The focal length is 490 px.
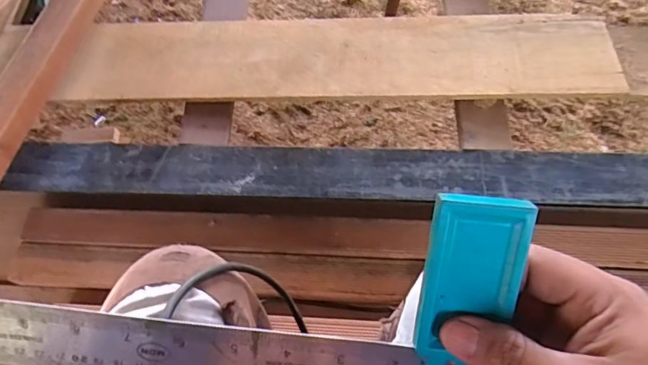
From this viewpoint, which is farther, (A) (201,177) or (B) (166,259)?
(A) (201,177)

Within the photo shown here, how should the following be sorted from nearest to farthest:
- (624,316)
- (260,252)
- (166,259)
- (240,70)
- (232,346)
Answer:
(624,316) < (232,346) < (166,259) < (260,252) < (240,70)

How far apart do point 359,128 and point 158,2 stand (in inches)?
48.26

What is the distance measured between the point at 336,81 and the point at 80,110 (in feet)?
5.183

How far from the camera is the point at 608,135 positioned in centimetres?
197.9

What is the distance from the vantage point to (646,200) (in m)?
0.809

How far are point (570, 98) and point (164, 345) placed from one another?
2162 millimetres

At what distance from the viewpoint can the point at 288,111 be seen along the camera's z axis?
2.046 metres

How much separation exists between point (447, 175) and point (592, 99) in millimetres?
1562

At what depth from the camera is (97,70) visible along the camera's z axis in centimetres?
94.8

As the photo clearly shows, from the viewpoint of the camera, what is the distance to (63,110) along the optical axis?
204.9 centimetres

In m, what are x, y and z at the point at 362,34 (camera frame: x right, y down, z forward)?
(0.075, -0.292, 0.962)

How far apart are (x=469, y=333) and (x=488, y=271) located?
0.092 ft

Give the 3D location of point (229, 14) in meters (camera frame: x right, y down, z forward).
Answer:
(-0.209, -0.372, 1.081)

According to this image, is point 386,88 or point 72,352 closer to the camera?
point 72,352

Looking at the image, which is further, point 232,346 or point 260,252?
point 260,252

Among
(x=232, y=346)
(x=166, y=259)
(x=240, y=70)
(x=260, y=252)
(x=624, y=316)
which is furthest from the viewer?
(x=240, y=70)

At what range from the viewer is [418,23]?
0.975 metres

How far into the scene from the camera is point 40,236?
863 mm

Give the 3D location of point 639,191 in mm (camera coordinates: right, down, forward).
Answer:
(531, 15, 821)

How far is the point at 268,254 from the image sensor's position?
84.1cm

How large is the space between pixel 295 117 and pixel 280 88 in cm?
112.3

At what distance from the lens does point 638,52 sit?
92.4 cm
